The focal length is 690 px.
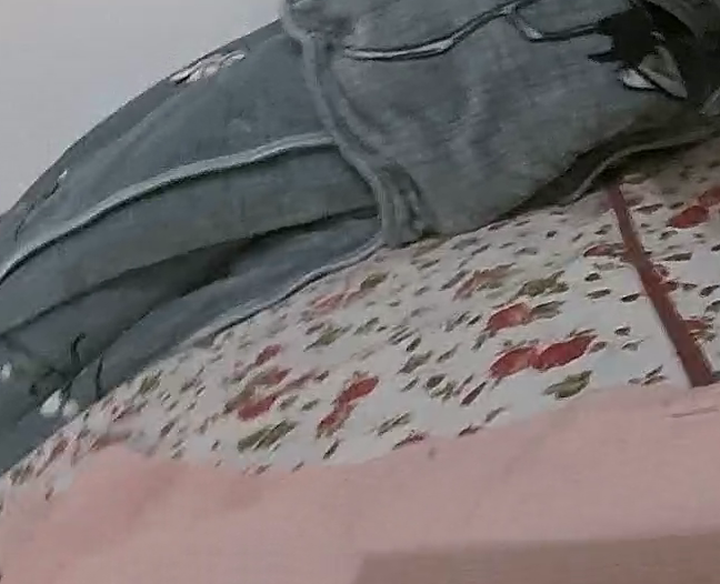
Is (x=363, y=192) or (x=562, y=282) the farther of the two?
(x=363, y=192)

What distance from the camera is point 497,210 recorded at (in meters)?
0.431

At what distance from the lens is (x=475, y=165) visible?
41.9cm

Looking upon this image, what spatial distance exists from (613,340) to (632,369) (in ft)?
0.090

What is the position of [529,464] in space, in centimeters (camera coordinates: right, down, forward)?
(4.5, 4.6, 17.3)

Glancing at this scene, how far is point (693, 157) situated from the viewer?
1.306 feet

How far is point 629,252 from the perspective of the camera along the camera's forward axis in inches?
12.09

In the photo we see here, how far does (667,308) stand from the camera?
0.243 meters

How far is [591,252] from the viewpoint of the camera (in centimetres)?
32.1

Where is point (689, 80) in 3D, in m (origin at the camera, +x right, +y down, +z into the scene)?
(0.193, -0.146, 0.390)

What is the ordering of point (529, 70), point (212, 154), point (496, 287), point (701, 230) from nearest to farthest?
point (701, 230), point (496, 287), point (529, 70), point (212, 154)

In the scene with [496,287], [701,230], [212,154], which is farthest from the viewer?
[212,154]

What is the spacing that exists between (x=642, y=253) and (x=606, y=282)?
0.104 feet

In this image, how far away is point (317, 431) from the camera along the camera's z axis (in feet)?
0.927

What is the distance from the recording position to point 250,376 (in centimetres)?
38.4

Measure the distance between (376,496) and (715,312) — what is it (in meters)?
0.138

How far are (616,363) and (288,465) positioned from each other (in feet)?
0.435

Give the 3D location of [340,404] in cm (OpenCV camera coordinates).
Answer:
(-0.8, 4.7, 29.2)

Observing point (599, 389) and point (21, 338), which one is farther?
point (21, 338)

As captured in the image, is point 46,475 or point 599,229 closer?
point 599,229

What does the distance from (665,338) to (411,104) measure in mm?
255

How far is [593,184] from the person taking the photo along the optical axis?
0.424 m
